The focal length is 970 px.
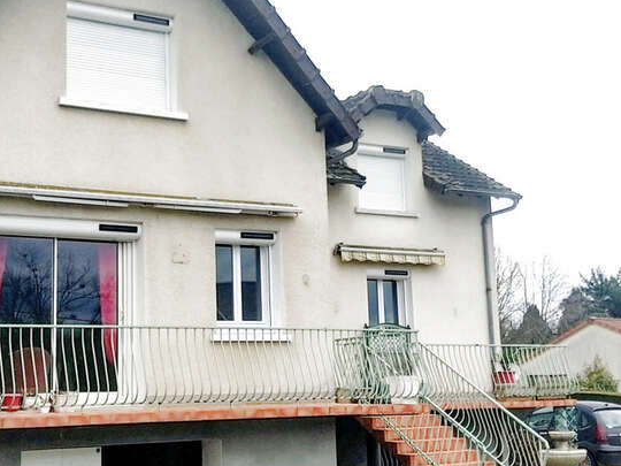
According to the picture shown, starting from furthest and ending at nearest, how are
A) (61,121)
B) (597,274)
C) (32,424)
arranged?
(597,274), (61,121), (32,424)

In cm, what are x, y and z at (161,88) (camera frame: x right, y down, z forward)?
(-224, -218, 1444)

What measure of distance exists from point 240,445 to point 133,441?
1586 mm

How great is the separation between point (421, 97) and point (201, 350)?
824cm

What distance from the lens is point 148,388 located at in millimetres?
13322

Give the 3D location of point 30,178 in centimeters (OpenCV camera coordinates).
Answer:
(-379, -73, 1292)

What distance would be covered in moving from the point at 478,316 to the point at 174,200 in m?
8.71

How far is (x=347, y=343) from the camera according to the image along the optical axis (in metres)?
15.3

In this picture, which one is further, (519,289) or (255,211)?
(519,289)

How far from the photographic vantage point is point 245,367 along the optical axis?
1419cm

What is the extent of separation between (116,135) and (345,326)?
6.03 meters

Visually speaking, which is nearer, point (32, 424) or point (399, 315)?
point (32, 424)

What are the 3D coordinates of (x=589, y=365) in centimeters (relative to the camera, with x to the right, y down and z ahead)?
(1008, 479, 3561)

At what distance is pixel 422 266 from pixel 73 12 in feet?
29.6

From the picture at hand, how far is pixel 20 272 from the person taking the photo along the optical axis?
13.0 metres

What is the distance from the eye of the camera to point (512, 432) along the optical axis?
1620cm

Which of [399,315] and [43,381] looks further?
[399,315]

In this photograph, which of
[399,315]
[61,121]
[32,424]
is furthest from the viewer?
[399,315]

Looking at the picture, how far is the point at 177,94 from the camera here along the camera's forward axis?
14396mm

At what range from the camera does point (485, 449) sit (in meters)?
14.2

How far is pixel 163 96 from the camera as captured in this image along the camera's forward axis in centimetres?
1444

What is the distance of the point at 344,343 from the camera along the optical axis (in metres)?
15.3

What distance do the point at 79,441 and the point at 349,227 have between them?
7678 millimetres
